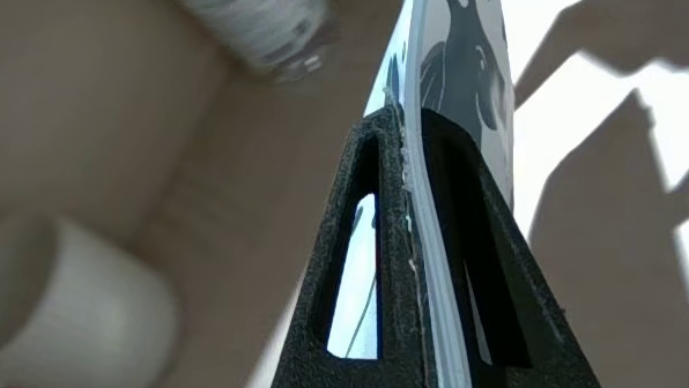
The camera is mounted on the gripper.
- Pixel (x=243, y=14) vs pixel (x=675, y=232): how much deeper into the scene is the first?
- Around 12.0 centimeters.
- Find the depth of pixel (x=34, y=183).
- Around 49.1 centimeters.
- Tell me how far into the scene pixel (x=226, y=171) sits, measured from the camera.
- Around 51.4 centimeters.
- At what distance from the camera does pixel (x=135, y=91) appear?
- Around 53.0 centimeters.
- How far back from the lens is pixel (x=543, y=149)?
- Around 37.4 centimeters.
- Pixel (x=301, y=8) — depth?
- Around 45.8 centimeters.
